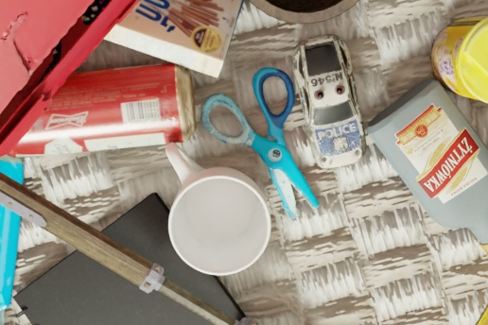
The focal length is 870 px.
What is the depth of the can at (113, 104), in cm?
72.1
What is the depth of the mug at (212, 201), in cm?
72.1
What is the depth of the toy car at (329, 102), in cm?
72.8
